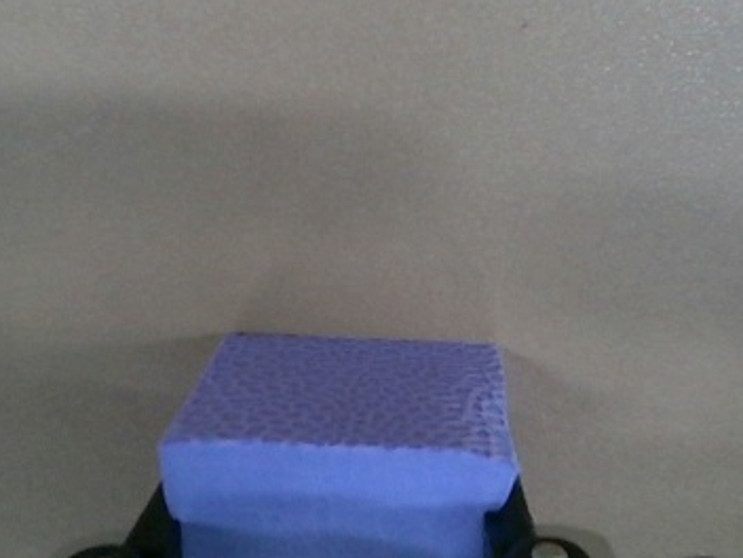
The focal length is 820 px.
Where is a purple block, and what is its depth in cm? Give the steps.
Pixel: (338, 468)
Endpoints: (176, 512), (484, 512)
Size in pixels = 484 − 176 = 308 px
Physical size ≈ 4.9 cm
Depth = focal length × physical size / size in pixels = 820 × 4.9 / 308 = 13.0 cm
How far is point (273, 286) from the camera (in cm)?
18.3
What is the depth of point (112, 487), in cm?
19.0
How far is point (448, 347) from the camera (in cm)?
17.9
